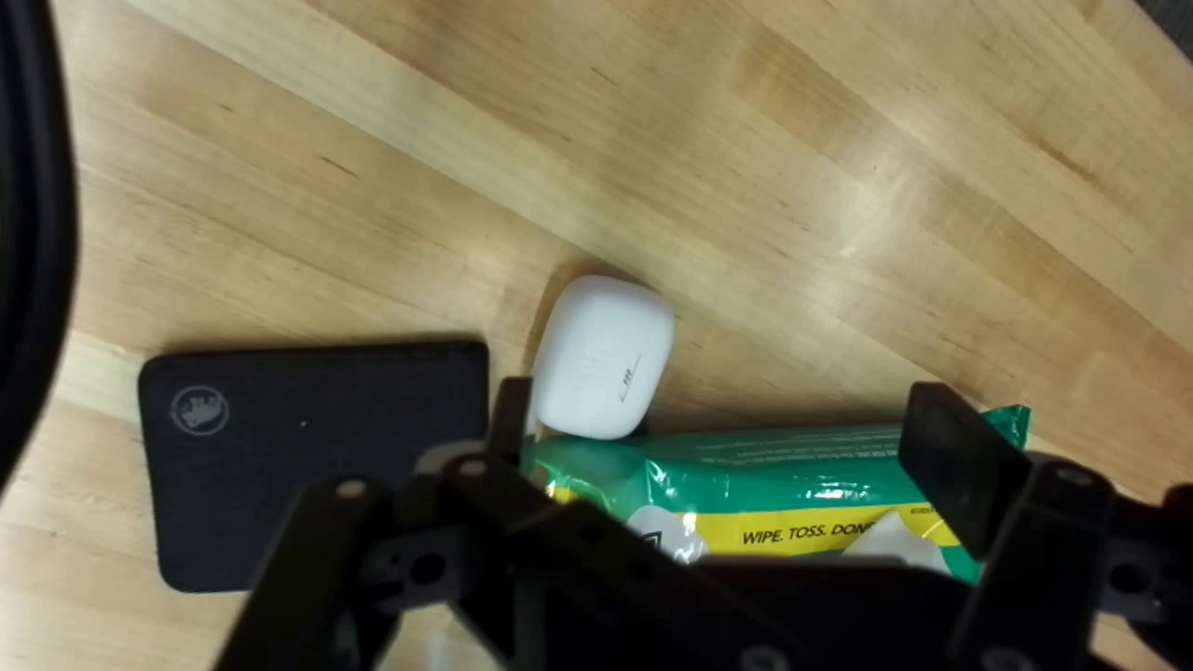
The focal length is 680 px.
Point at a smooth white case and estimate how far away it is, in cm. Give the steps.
Pixel: (604, 360)
Edges: (575, 435), (627, 281)
Size in pixels = sqrt((627 - 575)^2 + (435 - 281)^2) = 163 px
Real size ≈ 6.2 cm
Depth = focal length * real size / size in pixels = 680 * 6.2 / 163 = 25.9 cm
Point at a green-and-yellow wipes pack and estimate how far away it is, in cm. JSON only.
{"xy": [747, 495], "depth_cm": 26.3}
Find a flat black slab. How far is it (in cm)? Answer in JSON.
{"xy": [312, 456], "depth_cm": 25.0}
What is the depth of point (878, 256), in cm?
29.8
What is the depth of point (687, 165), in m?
0.264
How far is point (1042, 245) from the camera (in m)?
0.318
